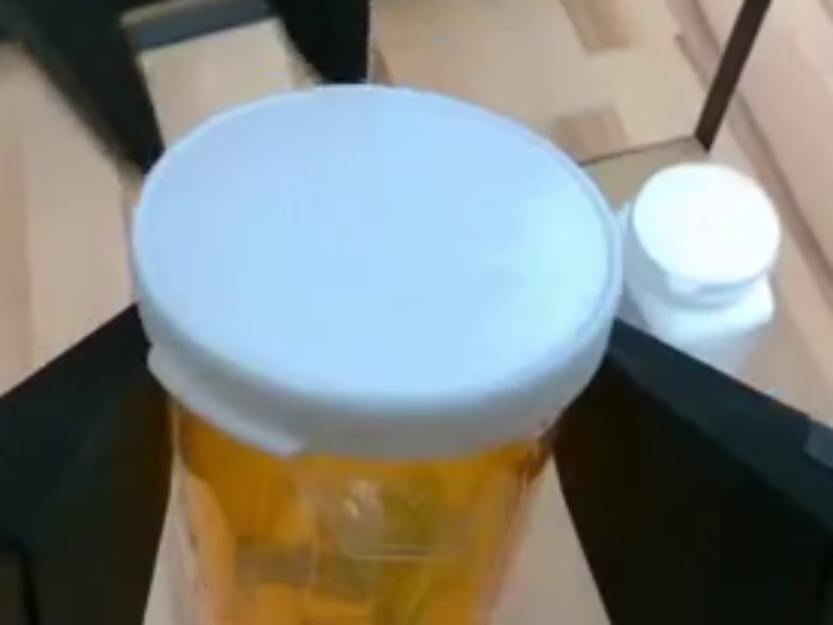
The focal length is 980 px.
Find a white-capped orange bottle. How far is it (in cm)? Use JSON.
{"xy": [365, 410], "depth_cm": 7.5}
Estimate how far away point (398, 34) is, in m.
0.49
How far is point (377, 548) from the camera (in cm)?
8.5
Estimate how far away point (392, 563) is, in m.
0.09
